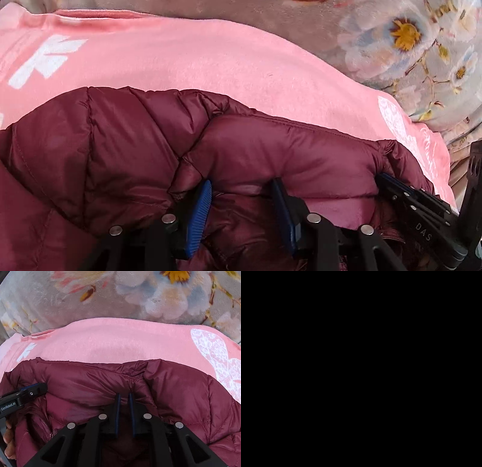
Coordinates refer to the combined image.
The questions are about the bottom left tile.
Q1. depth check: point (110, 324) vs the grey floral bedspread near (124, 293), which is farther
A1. I think point (110, 324).

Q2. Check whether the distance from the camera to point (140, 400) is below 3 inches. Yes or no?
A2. no

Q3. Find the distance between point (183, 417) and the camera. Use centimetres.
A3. That's 7.7 centimetres.

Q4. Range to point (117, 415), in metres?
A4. Its depth is about 0.077 metres.

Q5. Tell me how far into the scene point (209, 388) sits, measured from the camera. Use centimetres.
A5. The camera is 8.9 centimetres from point (209, 388).

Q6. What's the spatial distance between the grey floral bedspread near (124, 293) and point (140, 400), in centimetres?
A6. Estimated: 21.1 centimetres.

